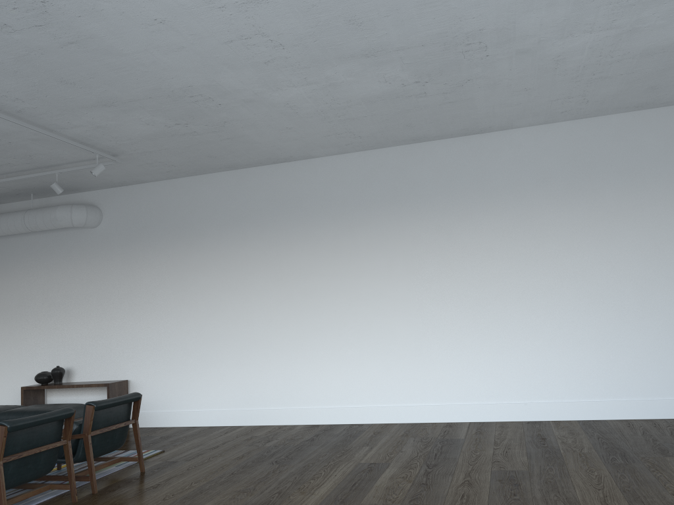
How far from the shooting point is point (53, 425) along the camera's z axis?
429cm

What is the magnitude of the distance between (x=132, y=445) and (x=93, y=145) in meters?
3.27

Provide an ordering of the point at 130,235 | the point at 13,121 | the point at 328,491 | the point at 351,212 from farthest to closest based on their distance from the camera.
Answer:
the point at 130,235
the point at 351,212
the point at 13,121
the point at 328,491

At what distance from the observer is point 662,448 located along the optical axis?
4.74 metres

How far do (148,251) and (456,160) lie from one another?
13.7 feet

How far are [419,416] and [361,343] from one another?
105cm

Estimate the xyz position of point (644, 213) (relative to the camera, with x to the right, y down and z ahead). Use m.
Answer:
(3.24, -0.41, 6.14)

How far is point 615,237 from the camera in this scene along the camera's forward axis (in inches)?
244

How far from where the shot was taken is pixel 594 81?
17.5ft

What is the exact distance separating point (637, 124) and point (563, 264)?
169cm

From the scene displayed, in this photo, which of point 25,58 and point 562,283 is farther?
point 562,283

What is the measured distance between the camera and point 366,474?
179 inches

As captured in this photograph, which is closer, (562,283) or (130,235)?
(562,283)

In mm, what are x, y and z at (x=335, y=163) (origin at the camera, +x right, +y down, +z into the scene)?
(-20, -1094, 7159)

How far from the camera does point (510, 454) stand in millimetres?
4875

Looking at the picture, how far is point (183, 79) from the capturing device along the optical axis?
4.72 m

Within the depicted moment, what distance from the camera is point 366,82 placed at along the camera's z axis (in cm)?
503

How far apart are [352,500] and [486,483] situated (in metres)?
0.96

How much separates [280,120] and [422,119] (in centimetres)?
148

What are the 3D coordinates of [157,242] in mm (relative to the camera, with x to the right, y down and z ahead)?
(-2384, -127, 7758)

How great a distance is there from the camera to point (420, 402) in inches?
260

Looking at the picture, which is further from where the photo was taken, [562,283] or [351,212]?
[351,212]

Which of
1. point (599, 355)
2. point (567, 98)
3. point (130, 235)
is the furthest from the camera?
point (130, 235)
